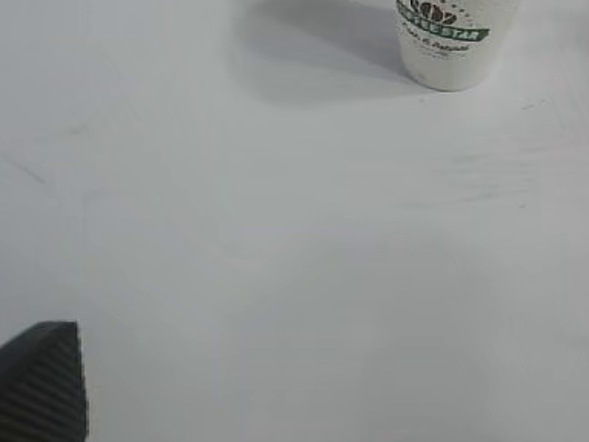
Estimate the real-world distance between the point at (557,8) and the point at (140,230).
about 29.0 cm
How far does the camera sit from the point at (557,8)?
about 48.7 cm
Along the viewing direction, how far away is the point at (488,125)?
about 44.1 cm
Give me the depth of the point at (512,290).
about 38.7 cm
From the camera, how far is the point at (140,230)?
about 41.9 cm
